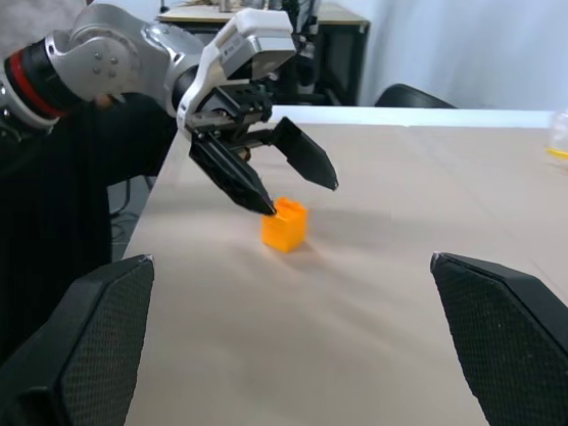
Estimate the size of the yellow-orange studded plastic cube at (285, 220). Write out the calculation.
Physical span ≈ 4.5 cm
Edges: (276, 248), (293, 201)
Apparent span = √((293 − 276)² + (248 − 201)²) = 50 px
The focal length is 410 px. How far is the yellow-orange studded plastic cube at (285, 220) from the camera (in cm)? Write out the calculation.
Depth = focal length × physical span / apparent span = 410 × 4.5 / 50 = 36.9 cm
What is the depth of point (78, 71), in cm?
30.2
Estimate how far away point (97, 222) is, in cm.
85.1
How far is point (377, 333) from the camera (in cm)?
28.5
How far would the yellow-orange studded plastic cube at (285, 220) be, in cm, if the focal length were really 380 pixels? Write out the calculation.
Depth = focal length × physical span / apparent span = 380 × 4.5 / 50 = 34.2 cm
